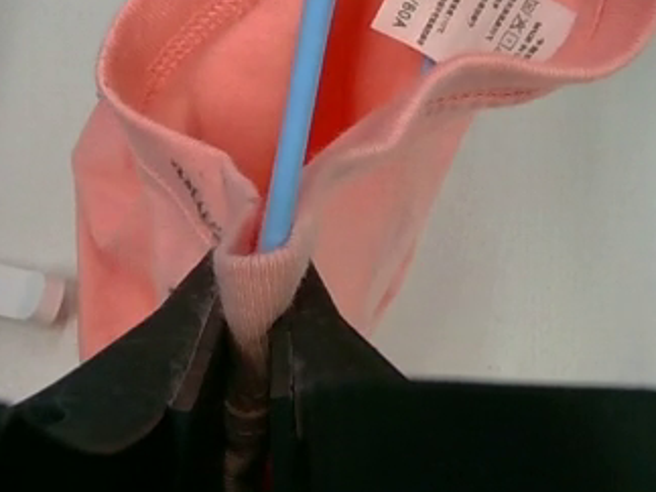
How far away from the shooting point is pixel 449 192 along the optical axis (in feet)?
1.671

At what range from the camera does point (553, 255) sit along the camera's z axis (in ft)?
1.659

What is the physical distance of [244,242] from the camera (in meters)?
0.120

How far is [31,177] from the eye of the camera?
485 millimetres

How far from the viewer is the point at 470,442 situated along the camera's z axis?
34 millimetres

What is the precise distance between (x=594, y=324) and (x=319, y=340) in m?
0.430

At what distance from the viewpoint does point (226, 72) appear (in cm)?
17.5

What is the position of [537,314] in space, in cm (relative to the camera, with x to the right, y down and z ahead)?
(12.6, 4.0, 49.5)

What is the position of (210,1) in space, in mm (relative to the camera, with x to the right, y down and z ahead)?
(-26, -54, 169)

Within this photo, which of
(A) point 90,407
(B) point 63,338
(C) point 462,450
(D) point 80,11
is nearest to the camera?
(C) point 462,450

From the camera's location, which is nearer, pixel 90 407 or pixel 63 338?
pixel 90 407

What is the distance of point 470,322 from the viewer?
0.490 m

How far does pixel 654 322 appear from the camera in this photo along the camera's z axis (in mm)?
501

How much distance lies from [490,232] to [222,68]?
0.355 meters

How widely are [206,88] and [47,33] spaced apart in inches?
15.21

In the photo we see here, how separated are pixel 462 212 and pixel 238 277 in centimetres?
40.6

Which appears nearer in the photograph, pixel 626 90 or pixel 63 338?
pixel 63 338

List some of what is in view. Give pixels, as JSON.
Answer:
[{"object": "white label", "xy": [470, 3]}]
